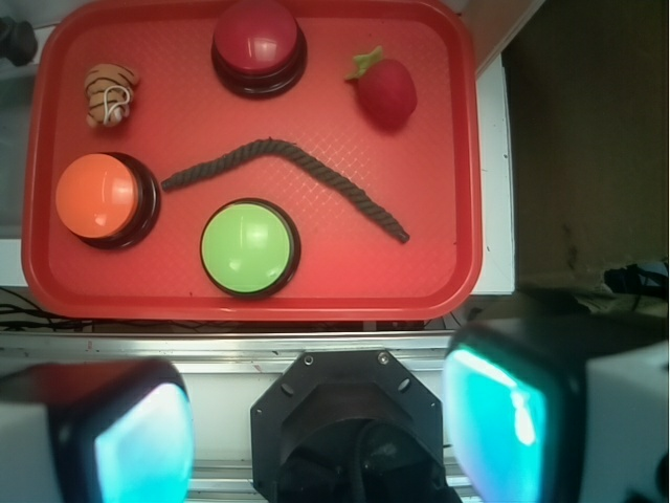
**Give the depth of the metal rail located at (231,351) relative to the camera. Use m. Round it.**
approximately 0.31 meters

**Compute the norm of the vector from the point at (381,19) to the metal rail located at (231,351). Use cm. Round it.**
approximately 35 centimeters

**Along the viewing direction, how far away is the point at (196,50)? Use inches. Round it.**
approximately 13 inches

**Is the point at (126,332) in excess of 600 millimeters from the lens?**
no

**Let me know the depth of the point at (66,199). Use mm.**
approximately 278 millimeters

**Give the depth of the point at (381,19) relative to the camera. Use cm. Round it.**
approximately 32 centimeters

